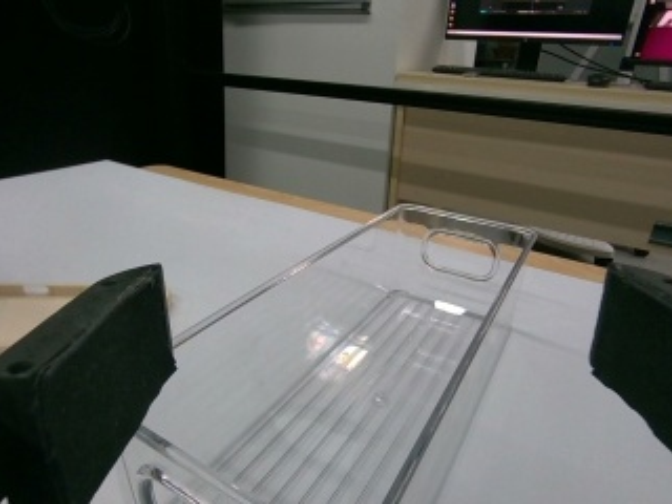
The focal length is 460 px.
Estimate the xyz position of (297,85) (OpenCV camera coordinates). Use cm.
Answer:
(-11.1, -48.0, 131.2)

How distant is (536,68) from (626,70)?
0.968ft

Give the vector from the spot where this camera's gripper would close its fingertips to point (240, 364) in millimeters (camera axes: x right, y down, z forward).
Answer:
(-54, 46, 100)

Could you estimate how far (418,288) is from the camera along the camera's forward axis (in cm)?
34.8

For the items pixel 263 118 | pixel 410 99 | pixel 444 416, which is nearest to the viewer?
pixel 444 416

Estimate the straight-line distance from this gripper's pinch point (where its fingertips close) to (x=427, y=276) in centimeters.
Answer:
23.3

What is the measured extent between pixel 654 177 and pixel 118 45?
1644 millimetres

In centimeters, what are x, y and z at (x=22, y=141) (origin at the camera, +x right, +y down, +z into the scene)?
(-91.6, -32.2, 133.2)

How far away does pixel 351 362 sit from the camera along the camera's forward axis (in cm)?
27.7

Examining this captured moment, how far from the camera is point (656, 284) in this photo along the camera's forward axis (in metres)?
0.080

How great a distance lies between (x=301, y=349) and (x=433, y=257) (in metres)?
0.126

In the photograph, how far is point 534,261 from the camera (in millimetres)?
471

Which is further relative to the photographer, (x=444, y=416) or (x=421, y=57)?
(x=421, y=57)

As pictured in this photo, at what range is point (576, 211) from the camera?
1.334 metres

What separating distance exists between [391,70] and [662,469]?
4.595 feet

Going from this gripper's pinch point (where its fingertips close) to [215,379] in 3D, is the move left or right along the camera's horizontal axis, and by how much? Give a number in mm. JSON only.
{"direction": "left", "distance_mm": 63}

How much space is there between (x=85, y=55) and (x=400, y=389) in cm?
157.0

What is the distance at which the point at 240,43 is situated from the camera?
1.693 meters

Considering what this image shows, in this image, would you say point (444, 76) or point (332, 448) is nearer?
point (332, 448)

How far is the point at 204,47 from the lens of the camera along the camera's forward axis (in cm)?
150.6

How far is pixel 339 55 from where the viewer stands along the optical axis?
1.508 meters

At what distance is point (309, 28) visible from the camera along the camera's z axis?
5.022 feet

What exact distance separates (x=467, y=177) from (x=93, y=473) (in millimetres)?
1505

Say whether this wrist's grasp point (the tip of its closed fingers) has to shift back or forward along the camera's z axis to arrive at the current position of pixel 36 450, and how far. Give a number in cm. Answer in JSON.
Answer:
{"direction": "back", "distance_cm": 5.3}

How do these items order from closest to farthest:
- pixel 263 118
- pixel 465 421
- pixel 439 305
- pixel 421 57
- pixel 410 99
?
pixel 465 421, pixel 439 305, pixel 410 99, pixel 421 57, pixel 263 118

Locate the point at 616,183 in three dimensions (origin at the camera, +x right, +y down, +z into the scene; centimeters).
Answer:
(77.9, -19.0, 125.0)
